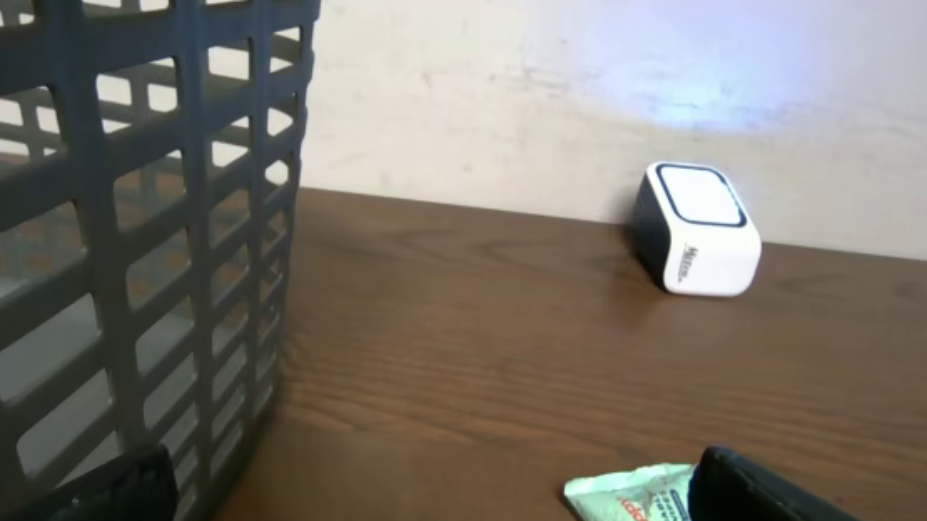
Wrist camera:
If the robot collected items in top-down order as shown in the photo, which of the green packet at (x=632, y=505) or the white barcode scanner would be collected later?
the green packet
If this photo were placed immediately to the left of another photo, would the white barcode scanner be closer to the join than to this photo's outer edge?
yes
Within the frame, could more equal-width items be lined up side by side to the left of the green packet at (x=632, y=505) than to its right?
yes
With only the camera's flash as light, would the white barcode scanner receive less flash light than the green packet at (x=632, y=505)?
yes
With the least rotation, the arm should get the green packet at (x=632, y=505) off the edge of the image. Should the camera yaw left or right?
left
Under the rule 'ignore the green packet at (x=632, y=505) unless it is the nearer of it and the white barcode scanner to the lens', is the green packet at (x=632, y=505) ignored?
no
